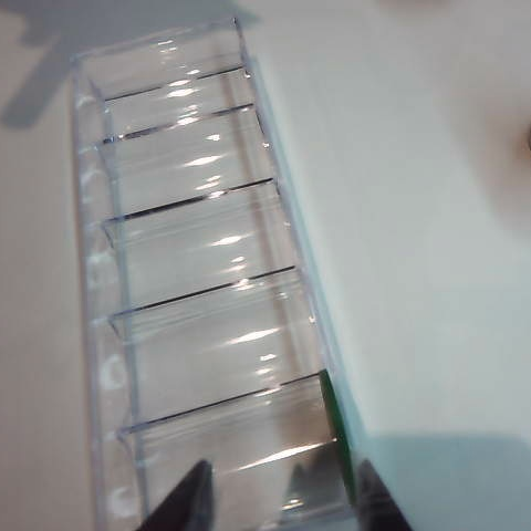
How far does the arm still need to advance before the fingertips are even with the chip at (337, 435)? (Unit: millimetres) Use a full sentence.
The approach-axis offset between the TCP and the chip at (337, 435) is 42 millimetres.
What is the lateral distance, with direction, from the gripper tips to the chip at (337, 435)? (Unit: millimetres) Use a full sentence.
The sideways correction needed to align the end effector with the chip at (337, 435) is 10 millimetres to the right.
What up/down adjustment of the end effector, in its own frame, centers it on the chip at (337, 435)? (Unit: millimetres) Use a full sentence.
The up/down offset of the chip at (337, 435) from the tool axis, in gripper coordinates, is 44 millimetres down.
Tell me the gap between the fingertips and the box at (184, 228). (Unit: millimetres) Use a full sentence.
The separation between the fingertips and the box at (184, 228) measures 136 millimetres.
